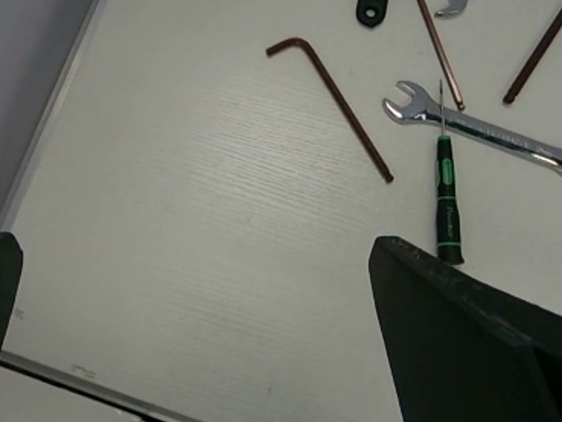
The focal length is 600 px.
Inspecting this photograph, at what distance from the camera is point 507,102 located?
482mm

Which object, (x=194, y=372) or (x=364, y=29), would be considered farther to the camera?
(x=364, y=29)

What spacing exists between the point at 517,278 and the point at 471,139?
0.356ft

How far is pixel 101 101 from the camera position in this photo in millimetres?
474

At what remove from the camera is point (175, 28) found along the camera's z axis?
0.49m

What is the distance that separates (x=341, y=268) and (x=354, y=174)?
0.07 metres

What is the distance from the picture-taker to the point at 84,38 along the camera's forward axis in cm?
49.0

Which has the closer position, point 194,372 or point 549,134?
point 194,372

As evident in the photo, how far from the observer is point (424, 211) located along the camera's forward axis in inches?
18.10

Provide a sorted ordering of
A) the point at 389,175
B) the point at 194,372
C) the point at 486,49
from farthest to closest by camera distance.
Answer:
the point at 486,49 → the point at 389,175 → the point at 194,372

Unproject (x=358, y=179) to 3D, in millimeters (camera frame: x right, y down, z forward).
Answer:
(59, -25, 464)

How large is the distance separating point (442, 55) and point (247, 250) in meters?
0.22

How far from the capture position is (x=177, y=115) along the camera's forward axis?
1.551 feet

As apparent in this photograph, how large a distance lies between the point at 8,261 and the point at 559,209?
1.389 ft

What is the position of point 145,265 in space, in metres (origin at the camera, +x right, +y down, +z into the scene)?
(-0.102, 0.041, 0.444)

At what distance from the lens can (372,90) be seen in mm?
482

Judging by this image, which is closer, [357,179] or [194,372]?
[194,372]

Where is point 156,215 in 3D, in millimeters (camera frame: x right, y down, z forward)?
(-96, 3, 453)

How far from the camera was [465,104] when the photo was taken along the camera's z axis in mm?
481

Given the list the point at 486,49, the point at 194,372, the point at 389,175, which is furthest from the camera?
the point at 486,49

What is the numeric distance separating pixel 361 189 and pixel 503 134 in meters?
0.12

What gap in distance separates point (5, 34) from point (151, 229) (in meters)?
0.18

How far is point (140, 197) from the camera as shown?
1.496 ft
